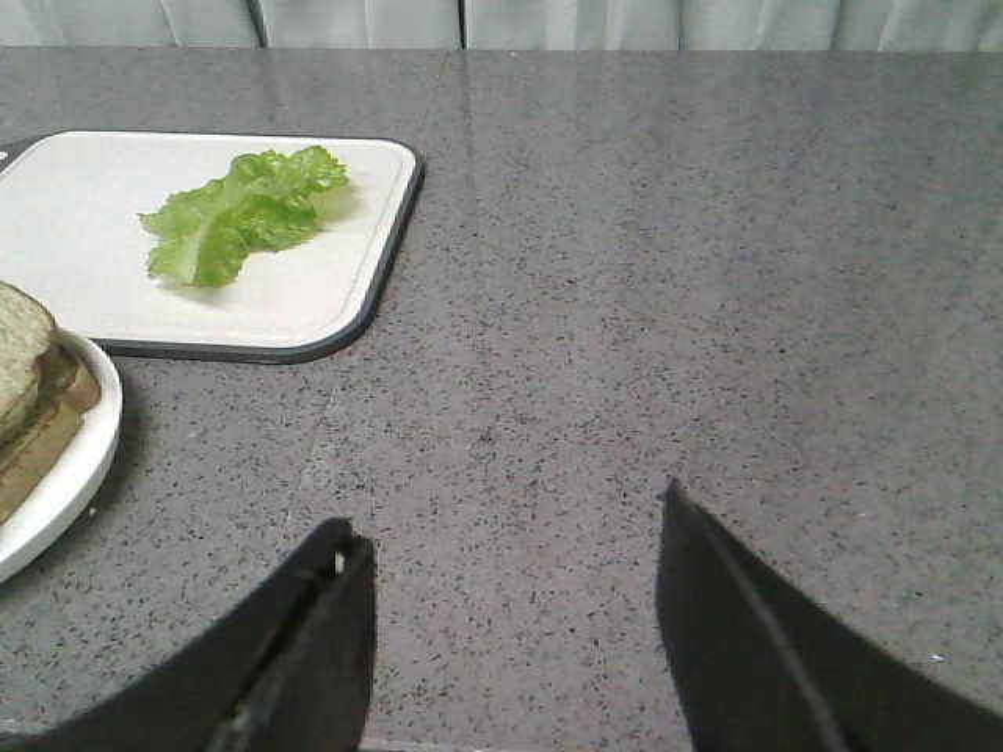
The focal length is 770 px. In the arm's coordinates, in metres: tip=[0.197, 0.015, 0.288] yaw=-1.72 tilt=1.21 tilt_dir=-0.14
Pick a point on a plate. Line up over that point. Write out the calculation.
Plate: pixel (65, 492)
Where the gripper would land: below the image
Error right in the image ≈ -0.209 m
Error up in the image ≈ 0.161 m
Image right, in the arm's axes = (cos(yaw), sin(yaw)) = (cos(-1.72), sin(-1.72)) = (-0.149, -0.989)
Image up, in the arm's axes = (-sin(yaw), cos(yaw)) = (0.989, -0.149)
Move = error right × image right + error up × image up = -0.209 × (-0.149, -0.989) + 0.161 × (0.989, -0.149) = (0.190, 0.183) m
New position = tip + move = (0.197, 0.015) + (0.190, 0.183) = (0.387, 0.198) m
Length of the move = √(0.190² + 0.183²) = 0.264 m
Lined up before moving (within 0.02 m)? 0.264 ≥ 0.02, so no
